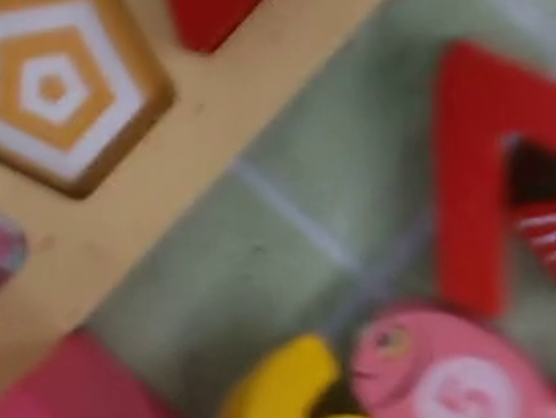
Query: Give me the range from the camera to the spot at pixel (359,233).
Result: Around 19.7 cm
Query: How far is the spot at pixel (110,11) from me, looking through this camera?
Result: Around 19.5 cm
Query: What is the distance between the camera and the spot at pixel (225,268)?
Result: Around 20.1 cm
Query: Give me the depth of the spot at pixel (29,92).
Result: Around 20.0 cm
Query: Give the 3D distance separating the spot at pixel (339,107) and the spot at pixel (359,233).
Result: Around 2.0 cm
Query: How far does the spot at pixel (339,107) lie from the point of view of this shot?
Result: Around 19.6 cm
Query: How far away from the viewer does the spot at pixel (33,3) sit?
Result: Around 19.7 cm
